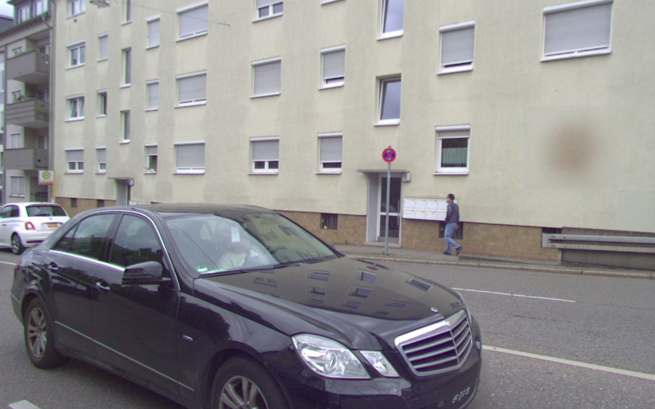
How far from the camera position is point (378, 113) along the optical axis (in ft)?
51.1

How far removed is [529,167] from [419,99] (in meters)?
3.87

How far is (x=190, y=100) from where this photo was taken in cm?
2156

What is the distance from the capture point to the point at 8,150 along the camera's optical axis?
30850 mm

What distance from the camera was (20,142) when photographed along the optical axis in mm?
32156

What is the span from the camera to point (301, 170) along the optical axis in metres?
17.3

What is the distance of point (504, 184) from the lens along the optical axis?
42.2ft

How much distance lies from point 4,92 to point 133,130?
16.4m

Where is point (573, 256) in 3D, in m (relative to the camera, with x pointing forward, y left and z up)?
(10.21, -5.37, -1.12)

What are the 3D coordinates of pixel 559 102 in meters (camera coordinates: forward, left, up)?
(11.99, -5.94, 2.54)

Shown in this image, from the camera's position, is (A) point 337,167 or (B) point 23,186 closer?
(A) point 337,167

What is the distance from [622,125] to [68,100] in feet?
92.7

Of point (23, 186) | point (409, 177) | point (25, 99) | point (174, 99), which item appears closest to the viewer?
point (409, 177)

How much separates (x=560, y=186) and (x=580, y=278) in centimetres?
383

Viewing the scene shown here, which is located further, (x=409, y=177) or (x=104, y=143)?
(x=104, y=143)

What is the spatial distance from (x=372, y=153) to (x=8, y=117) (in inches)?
1048

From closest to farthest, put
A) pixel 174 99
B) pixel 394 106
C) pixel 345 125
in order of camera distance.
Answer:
pixel 345 125, pixel 394 106, pixel 174 99

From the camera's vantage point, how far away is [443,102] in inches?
548

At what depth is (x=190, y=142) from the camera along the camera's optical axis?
21.2 metres

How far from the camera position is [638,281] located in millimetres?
8401

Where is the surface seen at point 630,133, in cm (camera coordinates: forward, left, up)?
(1103, -719, 165)

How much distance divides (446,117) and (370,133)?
266 cm

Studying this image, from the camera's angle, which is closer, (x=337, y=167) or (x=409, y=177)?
(x=409, y=177)
